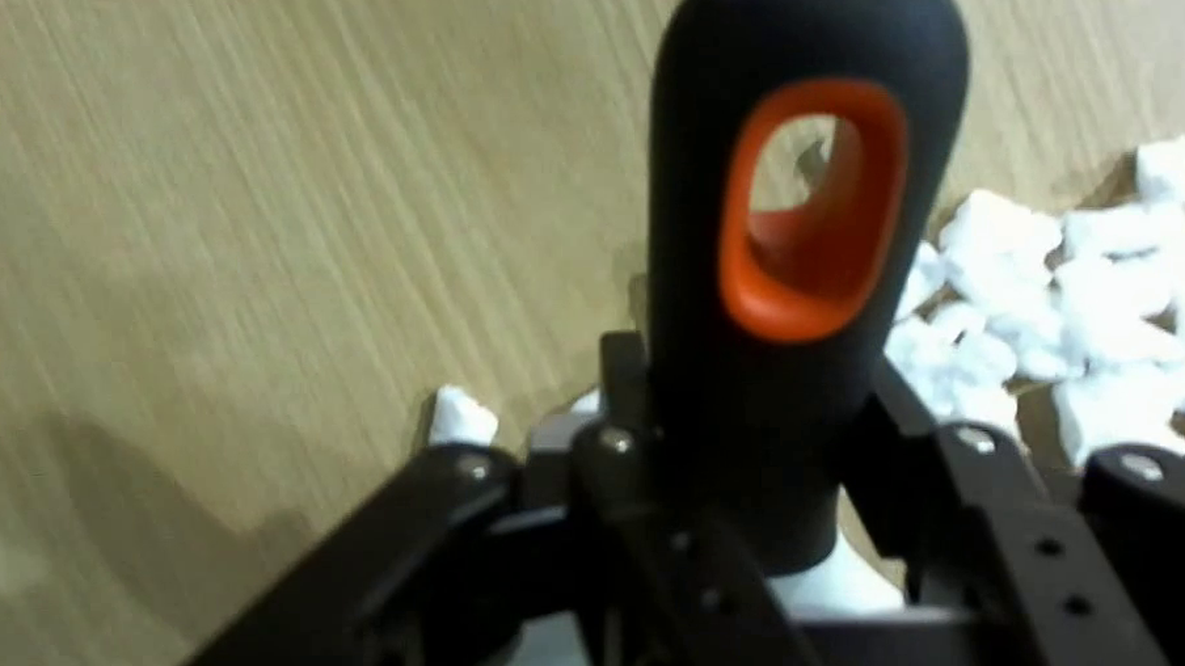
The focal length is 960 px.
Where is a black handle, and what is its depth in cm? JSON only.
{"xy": [817, 30], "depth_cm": 9.7}
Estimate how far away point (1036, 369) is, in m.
0.294
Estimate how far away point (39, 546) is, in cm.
30.2
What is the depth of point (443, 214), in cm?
29.1
